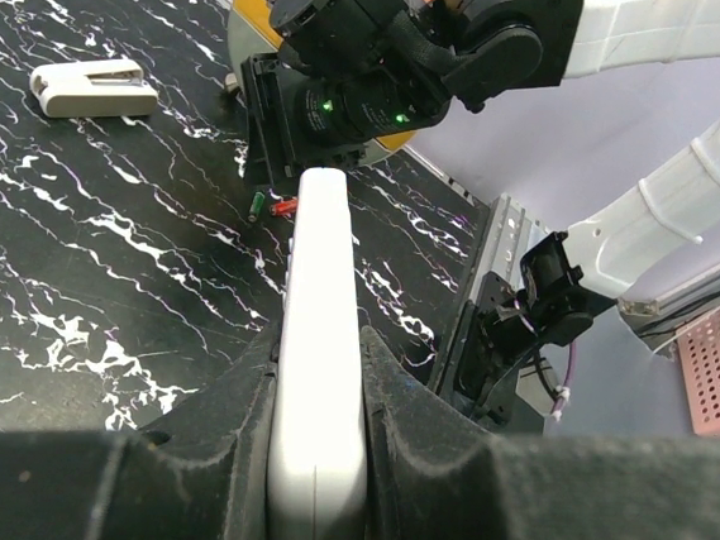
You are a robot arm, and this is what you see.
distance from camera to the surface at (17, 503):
30 millimeters.
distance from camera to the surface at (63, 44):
516 millimeters.
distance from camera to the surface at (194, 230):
479 millimeters.
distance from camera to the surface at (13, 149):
421 millimeters.
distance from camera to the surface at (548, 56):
318 millimeters.
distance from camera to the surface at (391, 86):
338 millimeters.
